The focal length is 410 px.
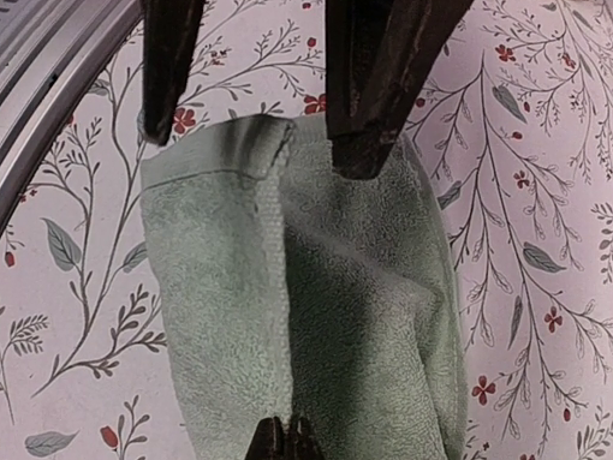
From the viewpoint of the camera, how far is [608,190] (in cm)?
24.4

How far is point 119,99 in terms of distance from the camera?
211mm

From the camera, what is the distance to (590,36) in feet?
1.001

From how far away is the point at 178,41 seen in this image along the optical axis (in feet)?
0.207

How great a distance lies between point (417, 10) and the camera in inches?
2.85

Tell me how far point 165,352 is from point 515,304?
0.600 ft

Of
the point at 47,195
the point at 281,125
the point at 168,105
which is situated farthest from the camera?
the point at 47,195

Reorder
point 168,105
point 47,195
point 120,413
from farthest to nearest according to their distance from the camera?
1. point 47,195
2. point 120,413
3. point 168,105

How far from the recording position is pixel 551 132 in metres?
0.250

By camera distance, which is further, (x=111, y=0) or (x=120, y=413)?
(x=111, y=0)

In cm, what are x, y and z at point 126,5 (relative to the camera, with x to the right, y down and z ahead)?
(-12.2, -15.5, 23.4)

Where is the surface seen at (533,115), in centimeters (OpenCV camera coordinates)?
(16.0, -7.9, 25.1)

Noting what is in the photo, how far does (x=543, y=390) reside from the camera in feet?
0.629

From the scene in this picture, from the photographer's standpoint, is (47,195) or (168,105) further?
(47,195)

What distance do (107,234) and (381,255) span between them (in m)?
0.136

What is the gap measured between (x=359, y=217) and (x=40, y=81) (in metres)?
0.211

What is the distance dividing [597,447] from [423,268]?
16.8 centimetres

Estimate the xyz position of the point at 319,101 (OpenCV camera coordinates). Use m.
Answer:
(0.008, -0.073, 0.227)

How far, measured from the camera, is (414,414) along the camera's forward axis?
147 millimetres

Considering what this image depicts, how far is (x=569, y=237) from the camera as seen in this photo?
0.738 ft

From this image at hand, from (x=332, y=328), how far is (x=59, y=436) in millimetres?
140

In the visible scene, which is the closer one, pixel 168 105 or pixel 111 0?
pixel 168 105

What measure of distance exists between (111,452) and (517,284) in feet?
0.742
